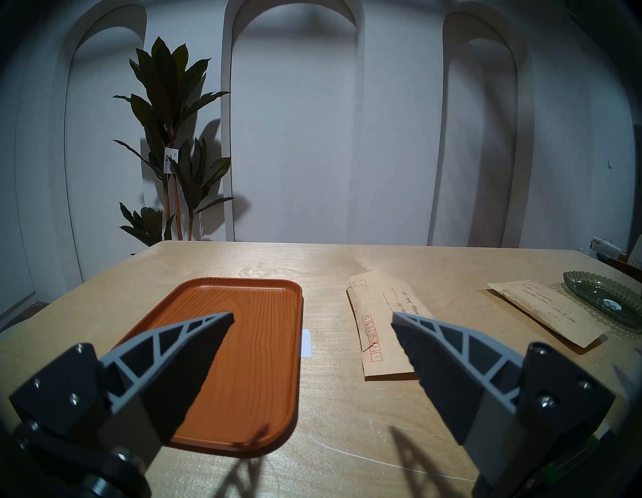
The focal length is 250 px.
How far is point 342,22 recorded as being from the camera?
4.318ft

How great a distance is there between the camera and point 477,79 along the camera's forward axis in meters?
1.472

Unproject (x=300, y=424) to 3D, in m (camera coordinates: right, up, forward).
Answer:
(-0.011, -0.122, 0.155)

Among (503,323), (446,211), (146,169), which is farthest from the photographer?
(446,211)

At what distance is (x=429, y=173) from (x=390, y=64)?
2.197 feet

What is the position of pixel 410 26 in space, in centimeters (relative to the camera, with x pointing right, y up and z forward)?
(55.2, 129.8, 119.8)

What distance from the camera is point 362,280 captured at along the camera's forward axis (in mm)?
332

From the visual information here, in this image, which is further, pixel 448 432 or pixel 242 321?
pixel 242 321

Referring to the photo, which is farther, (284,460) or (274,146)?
(274,146)

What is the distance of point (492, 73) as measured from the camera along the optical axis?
1.460m

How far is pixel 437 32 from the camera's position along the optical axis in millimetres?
1213

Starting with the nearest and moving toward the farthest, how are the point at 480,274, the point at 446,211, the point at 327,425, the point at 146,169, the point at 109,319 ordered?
the point at 327,425 → the point at 109,319 → the point at 480,274 → the point at 146,169 → the point at 446,211

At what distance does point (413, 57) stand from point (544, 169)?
1.236 meters

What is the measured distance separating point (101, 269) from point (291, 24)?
2.141 m

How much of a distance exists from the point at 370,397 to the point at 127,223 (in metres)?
1.932

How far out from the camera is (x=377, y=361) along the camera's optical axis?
0.203 metres

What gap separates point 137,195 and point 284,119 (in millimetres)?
1095

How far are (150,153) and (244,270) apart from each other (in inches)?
46.68

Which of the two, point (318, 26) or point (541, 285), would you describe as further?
point (318, 26)

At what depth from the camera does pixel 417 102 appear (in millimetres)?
1327

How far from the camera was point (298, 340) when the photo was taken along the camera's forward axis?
0.227 meters

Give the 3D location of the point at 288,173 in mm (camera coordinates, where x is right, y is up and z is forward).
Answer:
(-182, 476, 1553)

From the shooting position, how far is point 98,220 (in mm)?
1510
